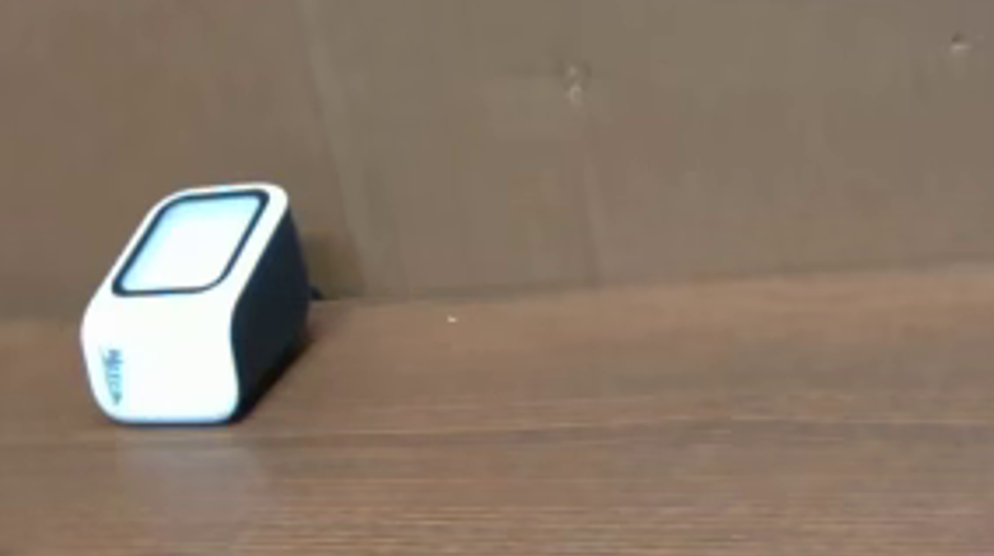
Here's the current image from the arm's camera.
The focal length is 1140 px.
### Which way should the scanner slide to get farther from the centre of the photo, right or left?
Left

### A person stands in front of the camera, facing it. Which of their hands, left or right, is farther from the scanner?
Left

